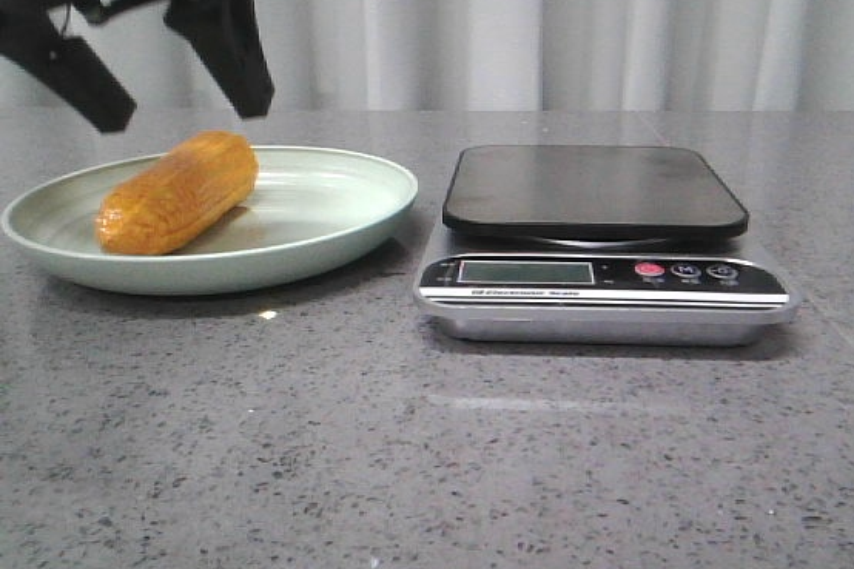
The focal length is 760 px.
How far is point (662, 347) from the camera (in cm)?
28.8
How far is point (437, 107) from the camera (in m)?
0.833
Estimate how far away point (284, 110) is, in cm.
77.9
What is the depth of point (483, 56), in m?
0.759
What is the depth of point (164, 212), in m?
0.353
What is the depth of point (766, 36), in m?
0.739
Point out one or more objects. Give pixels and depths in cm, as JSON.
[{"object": "black silver kitchen scale", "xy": [575, 235], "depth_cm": 32.3}]
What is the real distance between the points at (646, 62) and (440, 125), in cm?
23.5
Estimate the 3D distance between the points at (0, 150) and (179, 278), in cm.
64.2
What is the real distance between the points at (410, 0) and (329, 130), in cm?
17.7
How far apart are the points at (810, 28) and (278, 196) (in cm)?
61.8
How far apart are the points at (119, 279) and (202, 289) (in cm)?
3.3
